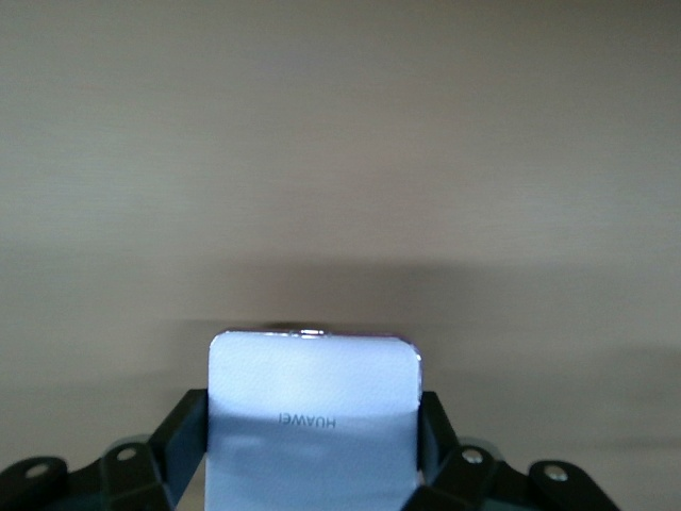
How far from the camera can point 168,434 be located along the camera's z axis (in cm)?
12.1

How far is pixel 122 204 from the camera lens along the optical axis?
17.5cm

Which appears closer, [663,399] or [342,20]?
[342,20]

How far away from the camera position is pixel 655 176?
20.2 cm

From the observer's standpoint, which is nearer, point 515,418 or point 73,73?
point 73,73

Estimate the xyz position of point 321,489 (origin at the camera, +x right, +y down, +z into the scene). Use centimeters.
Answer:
(-0.7, 7.7, 13.5)

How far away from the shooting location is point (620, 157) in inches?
7.87

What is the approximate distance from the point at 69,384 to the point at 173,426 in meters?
0.08

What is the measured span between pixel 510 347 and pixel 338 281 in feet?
0.29

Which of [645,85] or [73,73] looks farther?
[645,85]

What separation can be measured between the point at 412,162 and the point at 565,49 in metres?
0.09

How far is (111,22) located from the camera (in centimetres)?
17.1

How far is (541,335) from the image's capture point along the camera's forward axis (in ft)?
0.65

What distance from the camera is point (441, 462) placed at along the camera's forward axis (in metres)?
0.12

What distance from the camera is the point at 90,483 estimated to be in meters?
0.10

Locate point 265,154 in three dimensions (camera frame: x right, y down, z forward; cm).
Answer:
(-3.4, -4.5, 18.1)

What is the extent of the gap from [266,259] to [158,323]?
0.06m

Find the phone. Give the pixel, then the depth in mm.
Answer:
[311,421], 137 mm
